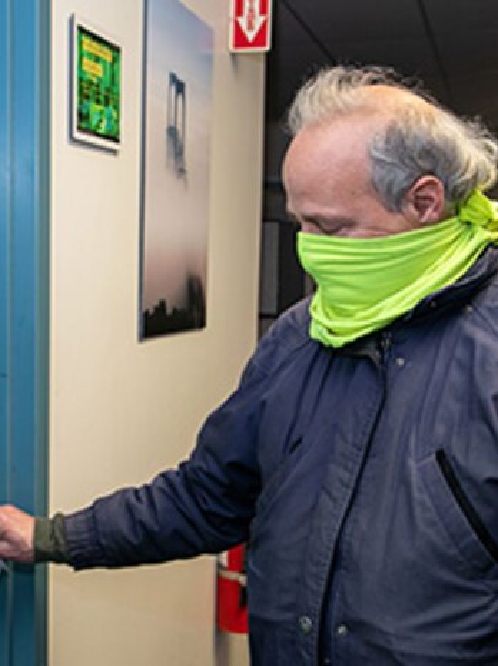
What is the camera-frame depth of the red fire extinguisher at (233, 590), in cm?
260.0
